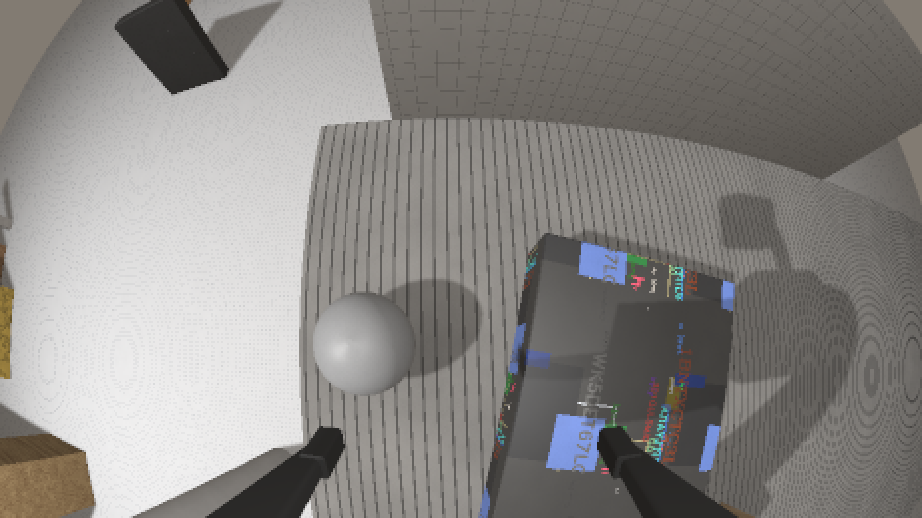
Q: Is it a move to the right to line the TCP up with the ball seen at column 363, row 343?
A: no
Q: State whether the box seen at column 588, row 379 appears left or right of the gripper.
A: right
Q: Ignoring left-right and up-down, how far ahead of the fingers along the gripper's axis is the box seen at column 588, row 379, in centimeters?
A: 6.6 cm
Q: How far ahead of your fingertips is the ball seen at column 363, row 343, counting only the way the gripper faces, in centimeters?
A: 5.5 cm
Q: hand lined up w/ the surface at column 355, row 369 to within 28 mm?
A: no
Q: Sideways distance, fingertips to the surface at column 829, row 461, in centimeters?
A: 39.9 cm right
